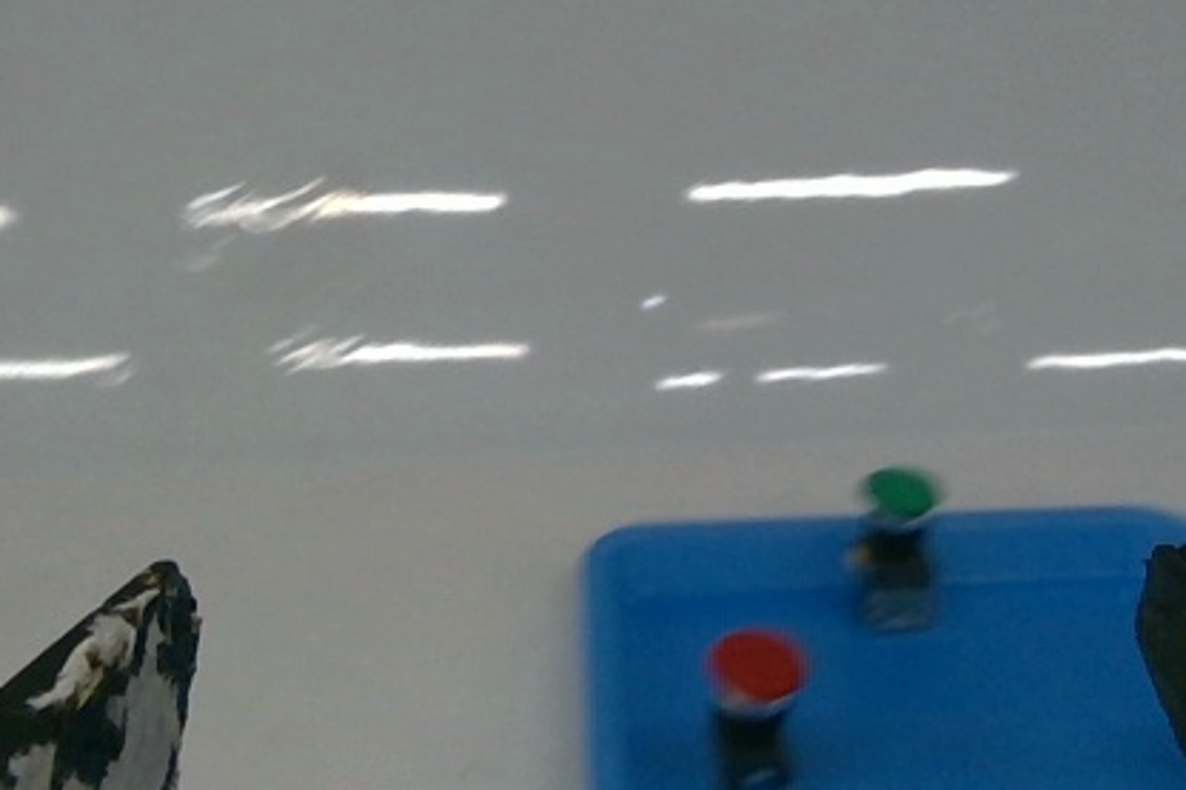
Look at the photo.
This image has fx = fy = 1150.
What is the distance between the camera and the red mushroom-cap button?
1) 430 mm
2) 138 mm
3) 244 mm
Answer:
1)
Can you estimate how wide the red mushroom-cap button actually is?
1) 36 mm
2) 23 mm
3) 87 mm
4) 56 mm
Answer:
1)
